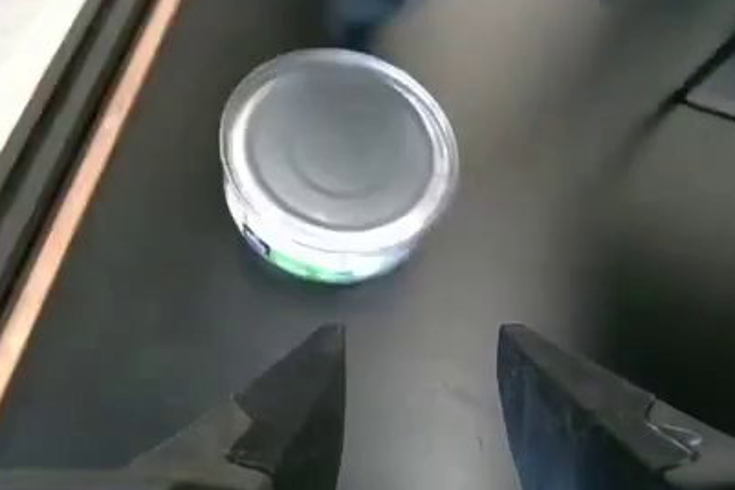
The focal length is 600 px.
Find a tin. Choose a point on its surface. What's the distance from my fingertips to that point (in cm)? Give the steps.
Where the fingertips would meet: at (424, 347), depth ≈ 11.0 cm
Tin: at (338, 136), depth ≈ 20.6 cm
Ahead = object depth − fingertip depth = 20.6 − 11.0 = 9.6 cm
Right of the fingertips ≈ -2.1 cm
Down from the fingertips ≈ -5.6 cm
Straight-line distance = √(ahead² + right² + down²) = √(9.6² + (-2.1)² + (-5.6)²) = 11.3 cm
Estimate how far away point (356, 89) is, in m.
0.212
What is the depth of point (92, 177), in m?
0.220
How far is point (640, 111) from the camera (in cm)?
29.0
